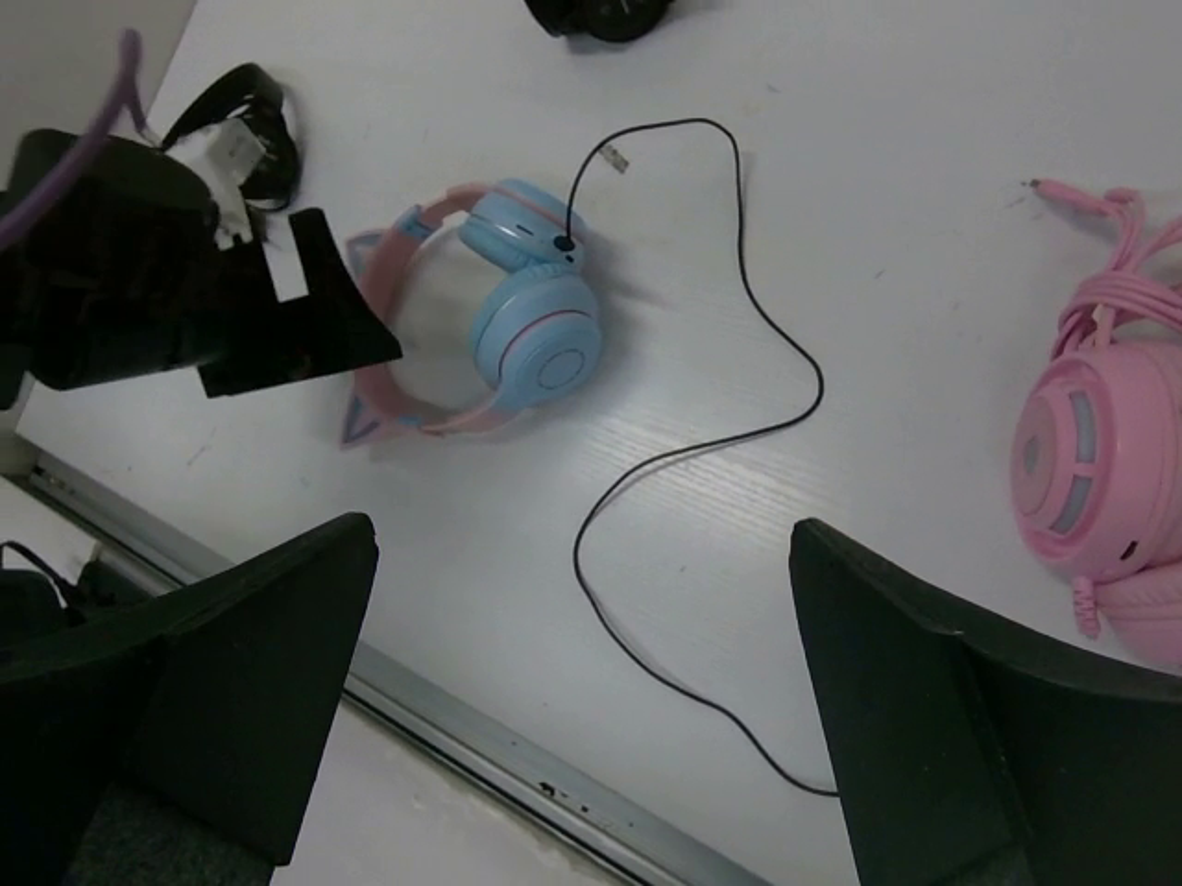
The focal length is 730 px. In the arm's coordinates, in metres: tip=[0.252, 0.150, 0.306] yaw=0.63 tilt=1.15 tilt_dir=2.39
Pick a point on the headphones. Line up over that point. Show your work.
Headphones: at (536, 340)
Where the gripper would land: (802, 583)
Gap right in the image ≈ -0.133 m
Gap up in the image ≈ 0.138 m
Image right, in the arm's axes = (cos(yaw), sin(yaw)) = (cos(0.63), sin(0.63)) = (0.808, 0.589)
Image up, in the arm's axes = (-sin(yaw), cos(yaw)) = (-0.589, 0.808)
Move = gap right · image right + gap up · image up = -0.133 · (0.808, 0.589) + 0.138 · (-0.589, 0.808) = (-0.189, 0.033) m
Target = tip + move = (0.252, 0.150) + (-0.189, 0.033) = (0.063, 0.183) m
Distance to move = √((-0.189)² + 0.033²) = 0.192 m
Lined up to begin with (within 0.02 m)? 0.192 ≥ 0.02, so no
